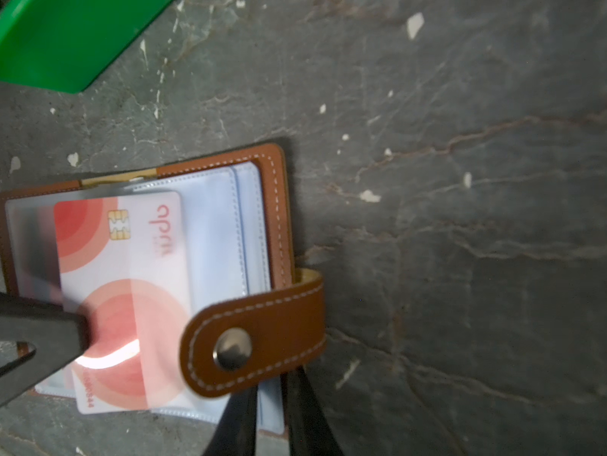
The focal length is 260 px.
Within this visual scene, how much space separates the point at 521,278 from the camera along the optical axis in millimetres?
80

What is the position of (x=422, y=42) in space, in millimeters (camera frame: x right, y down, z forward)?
(34, -51, 79)

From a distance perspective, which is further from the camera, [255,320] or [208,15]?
[208,15]

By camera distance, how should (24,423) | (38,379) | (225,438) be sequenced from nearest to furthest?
(225,438), (38,379), (24,423)

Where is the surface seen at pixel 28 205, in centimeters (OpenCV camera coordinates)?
(-13.6, -1.1, 11.0)

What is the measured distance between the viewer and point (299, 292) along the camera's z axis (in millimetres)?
74

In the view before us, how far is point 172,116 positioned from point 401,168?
0.09 meters

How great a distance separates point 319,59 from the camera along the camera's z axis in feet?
0.28

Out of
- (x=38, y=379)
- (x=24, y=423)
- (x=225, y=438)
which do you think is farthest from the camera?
(x=24, y=423)

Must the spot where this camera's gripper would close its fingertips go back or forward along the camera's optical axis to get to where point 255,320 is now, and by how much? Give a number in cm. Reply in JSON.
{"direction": "back", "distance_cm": 2.9}

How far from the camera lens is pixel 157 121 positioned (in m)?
0.10

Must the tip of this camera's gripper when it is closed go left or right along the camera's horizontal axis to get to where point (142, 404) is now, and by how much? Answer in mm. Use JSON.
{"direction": "left", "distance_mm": 57}

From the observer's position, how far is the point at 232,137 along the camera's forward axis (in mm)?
96

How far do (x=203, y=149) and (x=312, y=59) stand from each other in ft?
0.17

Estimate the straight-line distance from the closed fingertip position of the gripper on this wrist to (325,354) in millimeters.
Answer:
21

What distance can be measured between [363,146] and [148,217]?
0.270ft

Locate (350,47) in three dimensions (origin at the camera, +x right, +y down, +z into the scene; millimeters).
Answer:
(14, -54, 84)

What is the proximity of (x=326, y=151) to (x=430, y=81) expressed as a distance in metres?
0.03

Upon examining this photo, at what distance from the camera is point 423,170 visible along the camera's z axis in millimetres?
83

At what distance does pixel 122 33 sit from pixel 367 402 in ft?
0.54

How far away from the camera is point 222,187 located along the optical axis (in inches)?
3.41

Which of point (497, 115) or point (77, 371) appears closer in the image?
point (497, 115)

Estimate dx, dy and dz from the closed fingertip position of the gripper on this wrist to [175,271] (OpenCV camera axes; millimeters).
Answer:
(-37, -35, 0)

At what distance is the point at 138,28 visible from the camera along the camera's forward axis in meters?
0.10

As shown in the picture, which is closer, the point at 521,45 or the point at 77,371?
the point at 521,45

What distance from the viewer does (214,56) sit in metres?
0.10

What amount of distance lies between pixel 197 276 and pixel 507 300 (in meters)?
0.10
